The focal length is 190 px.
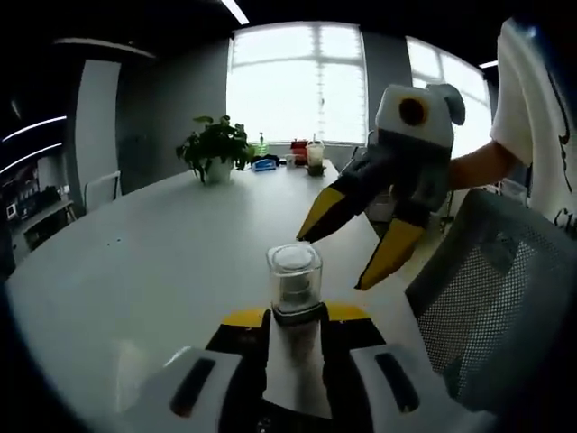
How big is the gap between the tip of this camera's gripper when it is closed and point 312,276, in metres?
0.043

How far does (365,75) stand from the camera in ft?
5.768

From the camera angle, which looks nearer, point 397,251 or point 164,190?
point 397,251

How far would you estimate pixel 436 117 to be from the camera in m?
0.104

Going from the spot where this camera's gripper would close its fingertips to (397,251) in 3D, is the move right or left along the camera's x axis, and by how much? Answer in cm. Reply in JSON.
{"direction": "right", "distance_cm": 6.0}

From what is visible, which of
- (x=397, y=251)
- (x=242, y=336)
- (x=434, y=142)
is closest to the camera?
(x=242, y=336)

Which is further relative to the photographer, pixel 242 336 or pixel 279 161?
pixel 279 161

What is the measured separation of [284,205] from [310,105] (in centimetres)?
202.9

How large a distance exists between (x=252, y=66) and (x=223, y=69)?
0.414 m

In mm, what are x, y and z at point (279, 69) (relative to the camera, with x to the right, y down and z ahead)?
(-163, -1861, 1887)

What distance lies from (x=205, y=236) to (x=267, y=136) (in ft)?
7.125

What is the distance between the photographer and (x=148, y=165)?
2.357 meters

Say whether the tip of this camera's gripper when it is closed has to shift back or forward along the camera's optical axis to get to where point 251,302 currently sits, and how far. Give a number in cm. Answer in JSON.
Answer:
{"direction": "forward", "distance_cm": 8.8}

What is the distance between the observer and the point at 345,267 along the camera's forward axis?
275 mm

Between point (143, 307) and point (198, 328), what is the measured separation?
0.096m

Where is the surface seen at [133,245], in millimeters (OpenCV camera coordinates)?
(-356, 67, 313)

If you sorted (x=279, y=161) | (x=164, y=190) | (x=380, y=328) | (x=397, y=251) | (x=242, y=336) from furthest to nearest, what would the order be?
1. (x=279, y=161)
2. (x=164, y=190)
3. (x=380, y=328)
4. (x=397, y=251)
5. (x=242, y=336)

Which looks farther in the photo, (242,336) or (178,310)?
(178,310)

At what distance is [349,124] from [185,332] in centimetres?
246.6

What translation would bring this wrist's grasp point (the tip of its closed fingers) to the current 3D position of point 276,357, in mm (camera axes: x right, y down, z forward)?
(-13, 83, 19)

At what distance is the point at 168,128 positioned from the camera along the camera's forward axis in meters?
2.158

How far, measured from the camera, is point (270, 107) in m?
2.106

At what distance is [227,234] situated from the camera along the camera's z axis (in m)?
0.374

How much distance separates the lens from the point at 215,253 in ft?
1.025

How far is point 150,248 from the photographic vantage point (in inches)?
12.22

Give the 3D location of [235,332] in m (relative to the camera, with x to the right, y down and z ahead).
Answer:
(-0.027, 0.055, 0.076)

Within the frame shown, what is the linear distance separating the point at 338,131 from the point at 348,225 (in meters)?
2.098
